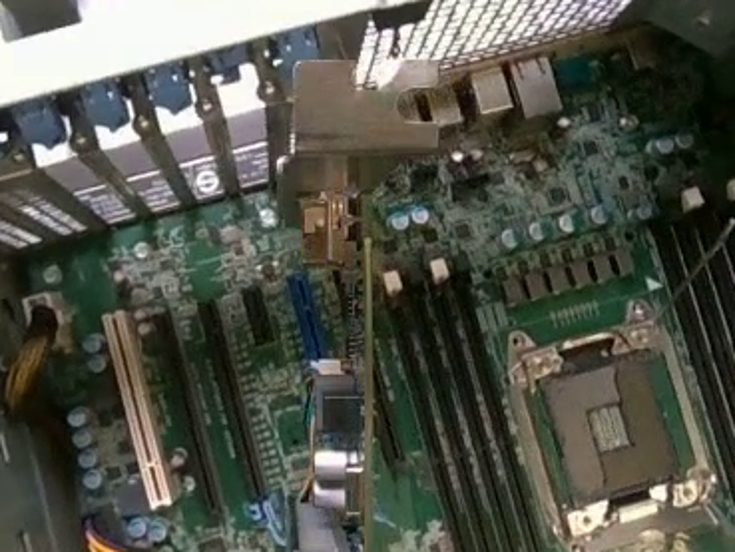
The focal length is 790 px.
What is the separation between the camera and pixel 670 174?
37.6 cm

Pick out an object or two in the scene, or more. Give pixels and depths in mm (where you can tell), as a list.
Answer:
- gpu [359,419]
- open CPU socket [618,429]: 358 mm

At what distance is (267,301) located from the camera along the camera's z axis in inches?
13.72

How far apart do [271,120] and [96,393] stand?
15.3 centimetres

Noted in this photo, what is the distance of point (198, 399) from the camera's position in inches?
13.37

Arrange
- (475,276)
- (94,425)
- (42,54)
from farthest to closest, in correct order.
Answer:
(475,276) → (94,425) → (42,54)

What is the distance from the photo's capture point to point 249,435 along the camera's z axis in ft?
1.090

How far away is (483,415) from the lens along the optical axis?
1.152ft

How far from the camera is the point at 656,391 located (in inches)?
14.25

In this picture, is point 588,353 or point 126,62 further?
point 588,353

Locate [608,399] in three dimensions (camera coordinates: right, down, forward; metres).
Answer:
(0.105, 0.055, 0.357)

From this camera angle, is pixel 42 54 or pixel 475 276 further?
pixel 475 276

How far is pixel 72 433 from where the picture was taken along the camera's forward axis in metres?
0.328

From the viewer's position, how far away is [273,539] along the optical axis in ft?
1.093

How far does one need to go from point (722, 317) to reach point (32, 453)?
304 millimetres

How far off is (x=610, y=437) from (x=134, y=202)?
9.04 inches

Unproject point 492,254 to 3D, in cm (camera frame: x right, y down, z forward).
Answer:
(5.5, -0.9, 36.2)

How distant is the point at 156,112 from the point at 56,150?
0.034 metres
